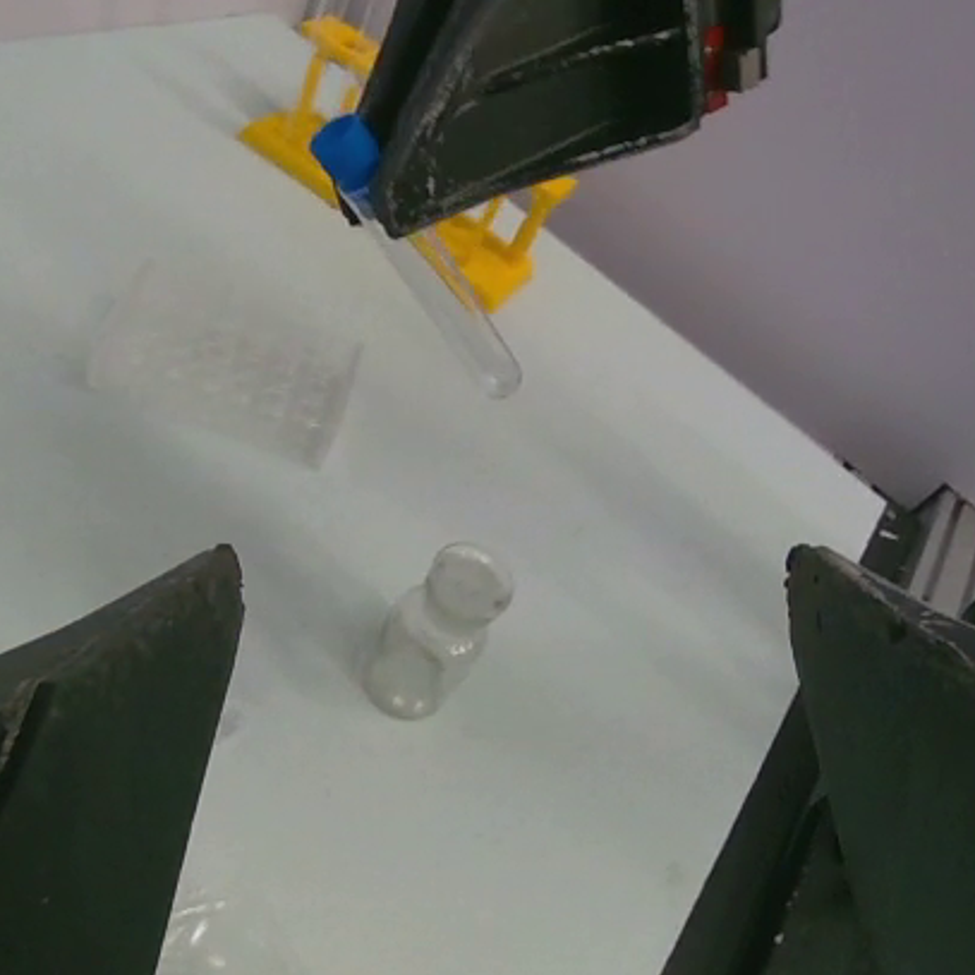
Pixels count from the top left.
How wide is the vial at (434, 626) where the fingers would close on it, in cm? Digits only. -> 4.3
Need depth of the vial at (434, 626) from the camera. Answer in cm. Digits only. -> 41.0
